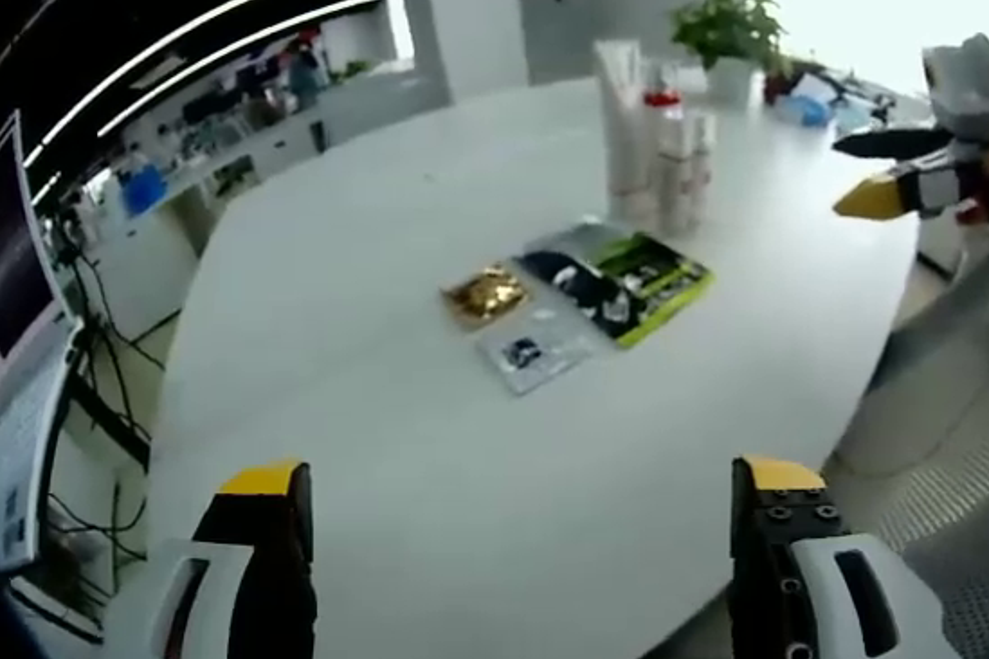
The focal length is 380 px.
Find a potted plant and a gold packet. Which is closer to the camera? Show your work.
Potted plant: at (730, 29), depth ≈ 66.3 cm
Gold packet: at (494, 292), depth ≈ 32.9 cm
Depths: 32.9 < 66.3
Answer: gold packet
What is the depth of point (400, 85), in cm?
112.1
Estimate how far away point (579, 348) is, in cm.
26.8
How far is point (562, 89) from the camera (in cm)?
106.4
